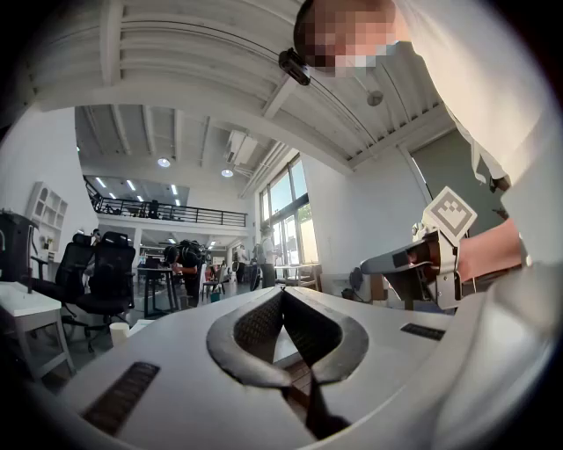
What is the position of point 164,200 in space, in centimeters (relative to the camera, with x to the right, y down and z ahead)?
(-661.8, -132.9, 619.7)

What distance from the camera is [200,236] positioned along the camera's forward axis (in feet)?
20.261

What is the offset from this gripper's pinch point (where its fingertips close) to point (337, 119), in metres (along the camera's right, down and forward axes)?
(0.826, -1.570, 1.420)

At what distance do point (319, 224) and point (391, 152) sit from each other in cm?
209.8

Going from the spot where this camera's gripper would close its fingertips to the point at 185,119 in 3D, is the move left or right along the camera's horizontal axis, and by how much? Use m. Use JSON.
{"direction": "left", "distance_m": 3.765}

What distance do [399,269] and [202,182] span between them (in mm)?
7736

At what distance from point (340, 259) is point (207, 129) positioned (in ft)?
21.578

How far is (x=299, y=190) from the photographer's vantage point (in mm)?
4327

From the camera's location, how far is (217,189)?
21.804 ft

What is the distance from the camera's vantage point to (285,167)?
5.161 m

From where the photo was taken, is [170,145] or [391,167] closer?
[391,167]

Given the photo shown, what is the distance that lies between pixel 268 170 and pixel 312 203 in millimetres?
3064

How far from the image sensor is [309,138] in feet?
5.584

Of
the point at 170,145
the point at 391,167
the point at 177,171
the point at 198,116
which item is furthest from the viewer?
the point at 177,171

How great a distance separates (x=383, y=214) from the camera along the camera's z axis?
1895 millimetres

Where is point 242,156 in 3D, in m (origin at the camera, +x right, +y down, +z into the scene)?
(-1.574, -2.838, 5.151)

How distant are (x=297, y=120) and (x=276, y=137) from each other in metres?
0.464

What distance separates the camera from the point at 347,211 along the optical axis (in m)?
2.502

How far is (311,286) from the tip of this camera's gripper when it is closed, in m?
2.733

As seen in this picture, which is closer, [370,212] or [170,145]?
[370,212]

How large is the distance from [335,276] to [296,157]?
4167 millimetres

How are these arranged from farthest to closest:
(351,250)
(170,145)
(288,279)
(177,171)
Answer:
(177,171) → (170,145) → (288,279) → (351,250)

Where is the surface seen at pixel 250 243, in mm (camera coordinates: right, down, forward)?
(-1475, 1016, 6526)

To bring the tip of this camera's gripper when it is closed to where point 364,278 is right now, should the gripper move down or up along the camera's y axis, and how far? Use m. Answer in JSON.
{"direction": "down", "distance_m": 0.865}

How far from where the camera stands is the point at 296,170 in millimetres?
4527

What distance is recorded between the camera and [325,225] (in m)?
2.948

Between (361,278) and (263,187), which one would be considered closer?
(361,278)
